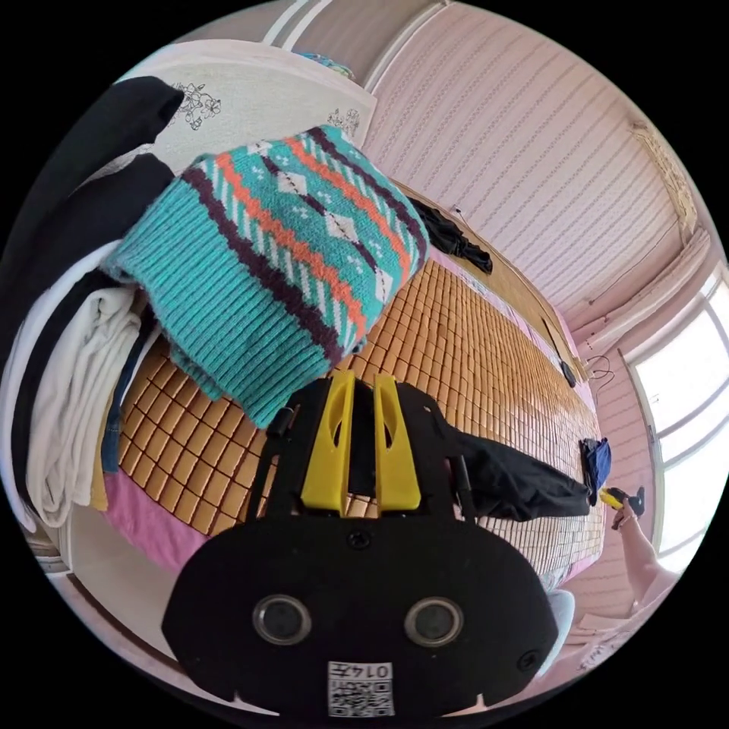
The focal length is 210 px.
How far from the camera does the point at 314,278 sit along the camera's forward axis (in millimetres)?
197

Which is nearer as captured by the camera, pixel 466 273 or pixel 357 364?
pixel 357 364

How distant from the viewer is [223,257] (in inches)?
6.34

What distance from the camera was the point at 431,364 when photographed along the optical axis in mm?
461

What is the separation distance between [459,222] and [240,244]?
1.848m

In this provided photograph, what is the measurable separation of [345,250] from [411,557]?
24.0 centimetres

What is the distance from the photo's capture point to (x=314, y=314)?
0.204 metres

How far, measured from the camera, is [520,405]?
0.565 meters

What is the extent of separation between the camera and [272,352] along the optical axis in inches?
7.90

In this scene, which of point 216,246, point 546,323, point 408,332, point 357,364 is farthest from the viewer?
point 546,323

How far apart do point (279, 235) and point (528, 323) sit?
4.041 ft

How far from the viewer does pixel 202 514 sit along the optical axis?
186 millimetres

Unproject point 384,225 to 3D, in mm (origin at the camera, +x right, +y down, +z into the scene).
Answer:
(22, -181, 228)

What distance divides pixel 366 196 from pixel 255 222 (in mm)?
138

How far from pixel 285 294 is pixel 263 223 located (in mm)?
88

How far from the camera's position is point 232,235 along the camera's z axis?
0.164 m

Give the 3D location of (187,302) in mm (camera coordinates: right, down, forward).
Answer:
(-151, -58, 136)

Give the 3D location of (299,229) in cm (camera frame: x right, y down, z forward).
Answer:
(-7.0, -14.8, 18.8)

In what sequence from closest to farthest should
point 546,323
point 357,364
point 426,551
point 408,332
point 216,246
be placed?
point 426,551
point 216,246
point 357,364
point 408,332
point 546,323

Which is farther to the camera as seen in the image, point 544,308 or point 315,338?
point 544,308

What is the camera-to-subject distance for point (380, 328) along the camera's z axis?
0.445 m

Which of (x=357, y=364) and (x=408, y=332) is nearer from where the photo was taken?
(x=357, y=364)

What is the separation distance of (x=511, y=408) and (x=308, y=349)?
59.5 centimetres
